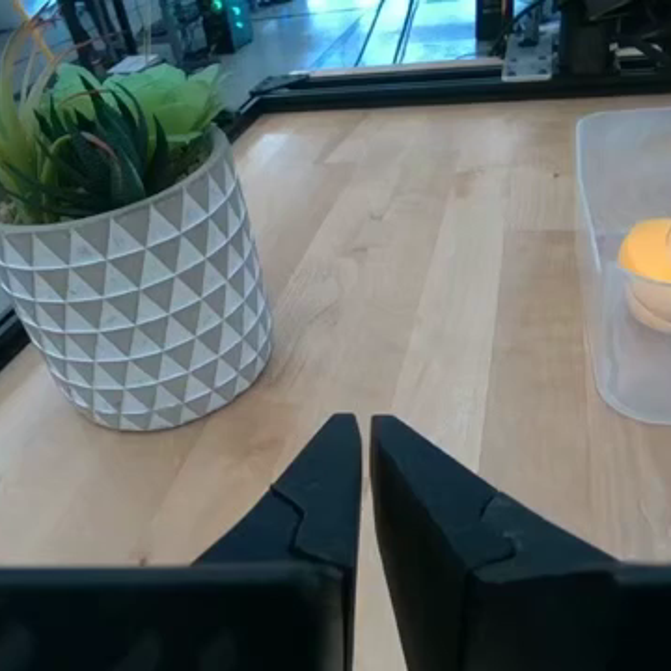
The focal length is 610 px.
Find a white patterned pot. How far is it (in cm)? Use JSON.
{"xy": [131, 282], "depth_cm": 27.5}
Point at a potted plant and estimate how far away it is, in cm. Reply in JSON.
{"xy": [107, 213], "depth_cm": 25.6}
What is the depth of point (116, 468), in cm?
31.5
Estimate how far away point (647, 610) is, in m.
0.036
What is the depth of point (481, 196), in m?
0.491
